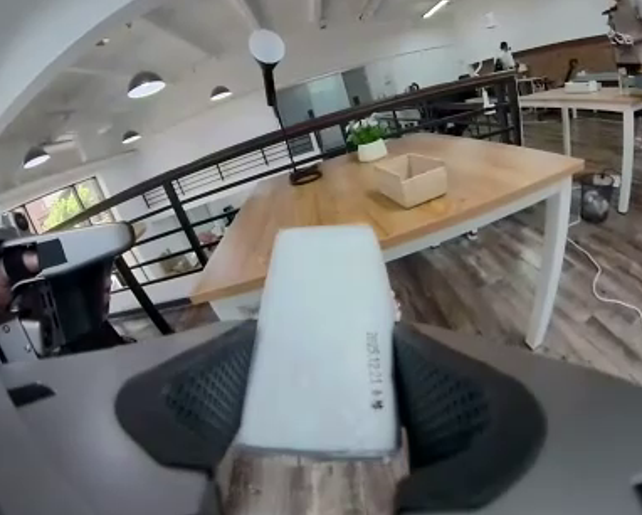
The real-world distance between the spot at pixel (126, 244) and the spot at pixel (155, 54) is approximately 606.0 centimetres.
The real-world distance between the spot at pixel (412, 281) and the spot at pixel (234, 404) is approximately 147.6 centimetres.
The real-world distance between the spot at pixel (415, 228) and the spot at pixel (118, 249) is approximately 46.9 centimetres.
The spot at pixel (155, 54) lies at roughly 351.3 centimetres from the camera.
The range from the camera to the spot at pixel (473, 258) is 142.5 centimetres.
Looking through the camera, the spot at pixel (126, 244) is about 17.8 centimetres away.
